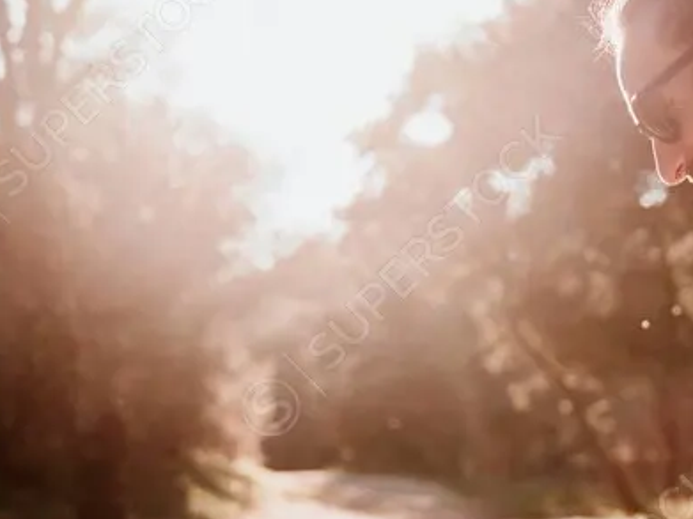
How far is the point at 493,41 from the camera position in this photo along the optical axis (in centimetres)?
1850

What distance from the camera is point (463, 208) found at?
20.4 meters

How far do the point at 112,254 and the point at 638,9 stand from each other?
44.9 ft

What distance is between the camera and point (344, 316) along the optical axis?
22.8m

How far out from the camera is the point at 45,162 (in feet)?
48.7

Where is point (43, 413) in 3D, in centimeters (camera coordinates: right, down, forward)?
(-380, 198, 1797)

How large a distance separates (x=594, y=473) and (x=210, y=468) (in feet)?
44.5

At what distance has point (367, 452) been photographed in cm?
6029

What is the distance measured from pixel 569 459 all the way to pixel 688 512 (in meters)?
17.7

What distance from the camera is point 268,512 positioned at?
105ft

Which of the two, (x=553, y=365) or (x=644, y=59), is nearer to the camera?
(x=644, y=59)

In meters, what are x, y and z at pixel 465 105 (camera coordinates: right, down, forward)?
(1.69, -2.20, 19.35)

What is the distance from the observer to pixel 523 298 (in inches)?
833

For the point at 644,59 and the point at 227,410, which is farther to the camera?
the point at 227,410

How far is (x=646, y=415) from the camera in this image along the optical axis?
26090 millimetres

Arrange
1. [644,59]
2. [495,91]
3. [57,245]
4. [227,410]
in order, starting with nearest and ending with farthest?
[644,59]
[57,245]
[495,91]
[227,410]

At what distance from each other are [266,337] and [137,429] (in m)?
2.95

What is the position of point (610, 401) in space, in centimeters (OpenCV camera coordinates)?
(518, 279, 2624)

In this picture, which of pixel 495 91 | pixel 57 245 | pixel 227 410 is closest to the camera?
pixel 57 245

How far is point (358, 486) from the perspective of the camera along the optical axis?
1925 inches

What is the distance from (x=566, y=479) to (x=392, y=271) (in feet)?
95.2

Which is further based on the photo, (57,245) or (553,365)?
(553,365)

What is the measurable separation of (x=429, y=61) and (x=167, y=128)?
532 centimetres
